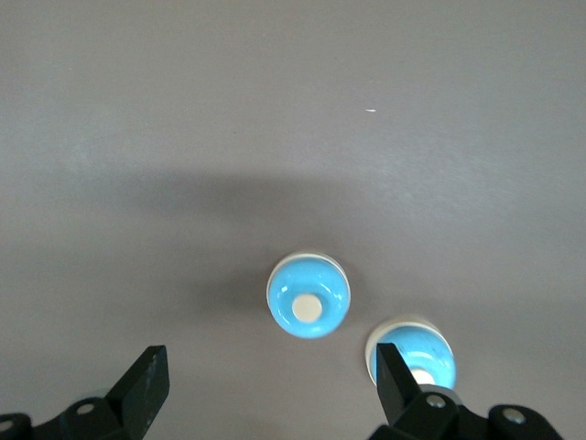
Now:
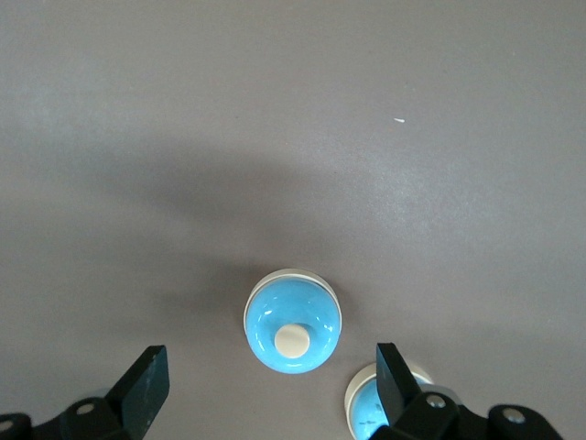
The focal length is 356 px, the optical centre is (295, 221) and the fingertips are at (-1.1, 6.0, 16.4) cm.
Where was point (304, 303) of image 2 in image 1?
[313, 276]
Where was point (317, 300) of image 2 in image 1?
[325, 273]
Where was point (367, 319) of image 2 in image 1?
[373, 284]
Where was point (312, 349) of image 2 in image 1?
[326, 313]
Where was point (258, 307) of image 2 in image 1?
[276, 286]
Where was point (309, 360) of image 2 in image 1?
[324, 323]
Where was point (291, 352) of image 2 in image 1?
[308, 317]
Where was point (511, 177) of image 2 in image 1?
[477, 142]
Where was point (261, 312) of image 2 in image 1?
[279, 289]
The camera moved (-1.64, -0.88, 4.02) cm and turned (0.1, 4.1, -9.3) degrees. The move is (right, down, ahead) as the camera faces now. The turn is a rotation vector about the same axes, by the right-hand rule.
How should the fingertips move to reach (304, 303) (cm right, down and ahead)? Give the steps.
In image 1: (313, 276)
Lens distortion: small
Without the rotation = (313, 276) rotated by (-0.1, -4.1, 9.3) degrees = (278, 277)
Disparity in x = 278 - 304 = -26 px
Pixels from centre = 278 - 295 = -17 px
Depth = (focal length × move right - pixels from centre × move ahead) / disparity = (356 × (-1.64) - (-17) × 4.02) / (-26) = (-583.84 - (-68.34)) / (-26) = -515.5 / (-26) = 19.8 cm
Right of the camera = (x - centre x) × depth / focal length = (304 - 295) × 19.8 / 356 = 0.5 cm
Down from the camera = (y - centre y) × depth / focal length = (303 - 221) × 19.8 / 356 = 4.6 cm
From the fingertips = (right, down, depth) - fingertips = (0.5, 4.6, 19.8) - (-1.1, 6.0, 16.4) = (1.6, -1.4, 3.4) cm
Would the fingertips close on that exact spot? no
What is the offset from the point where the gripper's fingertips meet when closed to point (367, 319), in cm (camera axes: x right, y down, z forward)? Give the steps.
In image 1: (373, 284)
Lens distortion: small
Without the rotation = (373, 284) rotated by (-0.1, -4.1, 9.3) degrees = (336, 293)
Disparity in x = 336 - 367 = -31 px
Pixels from centre = 336 - 295 = 41 px
Depth = (focal length × move right - pixels from centre × move ahead) / disparity = (356 × (-1.64) - 41 × 4.02) / (-31) = (-583.84 - 164.82) / (-31) = -748.66 / (-31) = 24.2 cm
Right of the camera = (x - centre x) × depth / focal length = (367 - 295) × 24.2 / 356 = 4.9 cm
Down from the camera = (y - centre y) × depth / focal length = (319 - 221) × 24.2 / 356 = 6.7 cm
From the fingertips = (right, down, depth) - fingertips = (4.9, 6.7, 24.2) - (-1.1, 6.0, 16.4) = (6.0, 0.7, 7.8) cm
Would the fingertips close on that exact spot? no
